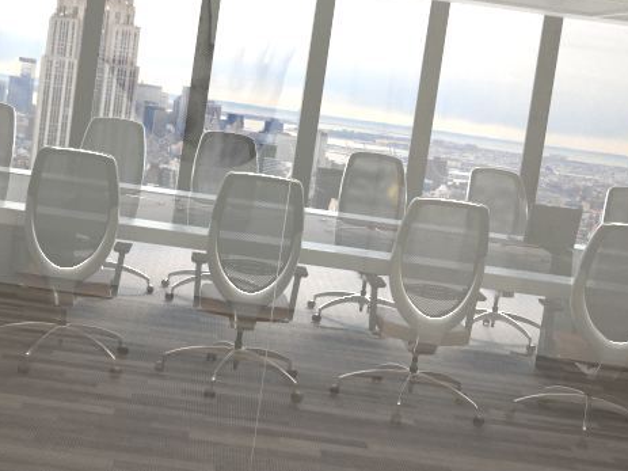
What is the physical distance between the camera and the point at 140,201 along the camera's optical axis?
3649 mm

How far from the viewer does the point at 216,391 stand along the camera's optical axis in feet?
12.3

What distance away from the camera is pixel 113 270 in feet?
12.1

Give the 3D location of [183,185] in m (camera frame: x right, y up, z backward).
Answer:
(-0.40, 0.15, -3.65)

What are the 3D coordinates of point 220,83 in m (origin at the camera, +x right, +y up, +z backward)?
(-0.28, 0.46, -3.61)

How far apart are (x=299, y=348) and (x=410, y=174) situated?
0.63 meters

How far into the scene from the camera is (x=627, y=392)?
385 cm

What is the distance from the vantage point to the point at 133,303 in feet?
12.1

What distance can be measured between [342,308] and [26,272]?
978 mm

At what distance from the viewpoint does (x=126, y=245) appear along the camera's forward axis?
12.0 ft

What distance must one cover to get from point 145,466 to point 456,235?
1.20 metres

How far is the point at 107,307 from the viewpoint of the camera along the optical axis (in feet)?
12.1

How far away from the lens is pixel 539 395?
3830mm

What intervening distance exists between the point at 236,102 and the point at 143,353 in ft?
2.71

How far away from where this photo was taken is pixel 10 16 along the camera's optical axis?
354 centimetres

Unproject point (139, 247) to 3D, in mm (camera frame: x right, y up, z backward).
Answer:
(-536, -38, -3670)

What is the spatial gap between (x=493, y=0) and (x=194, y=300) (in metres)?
1.28

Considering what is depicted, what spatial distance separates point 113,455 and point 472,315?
1193 millimetres
